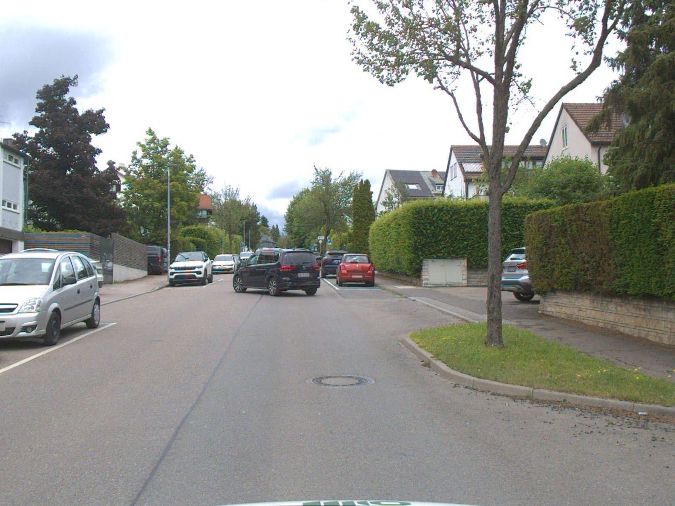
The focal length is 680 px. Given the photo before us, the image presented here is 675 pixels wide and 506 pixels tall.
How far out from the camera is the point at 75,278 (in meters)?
12.7

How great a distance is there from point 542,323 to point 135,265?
98.5ft

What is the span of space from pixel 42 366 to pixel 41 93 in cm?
4373

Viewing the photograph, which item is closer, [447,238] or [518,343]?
[518,343]

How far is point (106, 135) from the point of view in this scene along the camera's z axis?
48.6 metres

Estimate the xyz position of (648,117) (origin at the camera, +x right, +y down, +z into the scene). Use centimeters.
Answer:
(592, -248, 1312)

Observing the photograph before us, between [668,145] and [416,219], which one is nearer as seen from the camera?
[668,145]

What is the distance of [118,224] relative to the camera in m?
47.0

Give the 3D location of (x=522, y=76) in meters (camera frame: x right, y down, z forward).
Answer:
(2.91, -2.64, 10.75)

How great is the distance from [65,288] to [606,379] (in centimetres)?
941

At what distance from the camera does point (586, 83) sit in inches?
377

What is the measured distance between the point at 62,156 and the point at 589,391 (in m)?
47.8

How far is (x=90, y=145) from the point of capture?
46513 mm

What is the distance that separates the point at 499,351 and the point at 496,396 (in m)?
1.88

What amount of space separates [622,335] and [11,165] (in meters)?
36.3

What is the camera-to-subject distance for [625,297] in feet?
40.8

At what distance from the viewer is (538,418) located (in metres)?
6.40

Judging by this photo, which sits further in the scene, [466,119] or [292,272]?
[292,272]

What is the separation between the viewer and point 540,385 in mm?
7503

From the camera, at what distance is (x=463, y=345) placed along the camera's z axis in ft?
32.6

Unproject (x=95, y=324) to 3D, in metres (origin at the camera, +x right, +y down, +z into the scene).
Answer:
(-5.15, 1.46, 14.42)

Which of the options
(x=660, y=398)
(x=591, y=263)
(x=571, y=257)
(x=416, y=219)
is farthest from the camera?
(x=416, y=219)

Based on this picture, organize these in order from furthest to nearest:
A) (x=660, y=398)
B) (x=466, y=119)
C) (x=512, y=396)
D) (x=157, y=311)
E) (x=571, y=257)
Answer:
(x=157, y=311)
(x=571, y=257)
(x=466, y=119)
(x=512, y=396)
(x=660, y=398)
